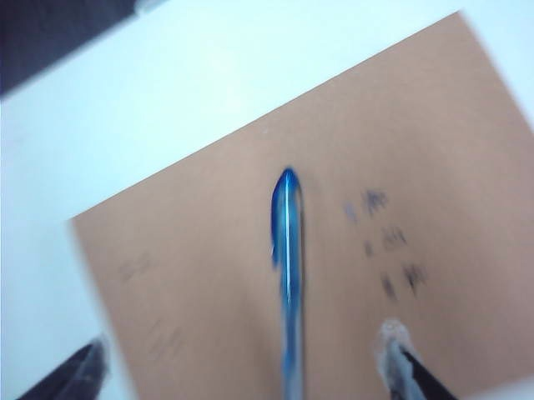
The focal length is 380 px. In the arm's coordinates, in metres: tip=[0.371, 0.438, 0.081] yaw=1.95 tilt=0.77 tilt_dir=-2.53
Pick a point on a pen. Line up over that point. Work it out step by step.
Pen: pixel (287, 274)
Going straight down, the gripper lands at: (301, 310)
Error right in the picture ≈ -0.007 m
Error up in the picture ≈ 0.018 m
Picture right, in the arm's axes = (cos(yaw), sin(yaw)) = (cos(1.95), sin(1.95)) = (-0.370, 0.929)
Picture up, in the arm's axes = (-sin(yaw), cos(yaw)) = (-0.929, -0.370)
Move = error right * picture right + error up * picture up = -0.007 * (-0.370, 0.929) + 0.018 * (-0.929, -0.370) = (-0.014, -0.013) m
Target = tip + move = (0.371, 0.438) + (-0.014, -0.013) = (0.357, 0.425) m
Distance to move = sqrt((-0.014)^2 + (-0.013)^2) = 0.019 m
Lined up already (within 0.02 m)? 0.019 < 0.02, so yes
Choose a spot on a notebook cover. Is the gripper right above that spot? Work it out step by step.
Notebook cover: pixel (192, 250)
Going straight down, the gripper lands at: (301, 310)
Error right in the picture ≈ -0.065 m
Error up in the picture ≈ 0.030 m
Picture right, in the arm's axes = (cos(yaw), sin(yaw)) = (cos(1.95), sin(1.95)) = (-0.370, 0.929)
Picture up, in the arm's axes = (-sin(yaw), cos(yaw)) = (-0.929, -0.370)
Move = error right * picture right + error up * picture up = -0.065 * (-0.370, 0.929) + 0.030 * (-0.929, -0.370) = (-0.004, -0.071) m
Target = tip + move = (0.371, 0.438) + (-0.004, -0.071) = (0.367, 0.367) m
Distance to move = sqrt((-0.004)^2 + (-0.071)^2) = 0.071 m
Lined up (within 0.02 m)? 0.071 >= 0.02, so no
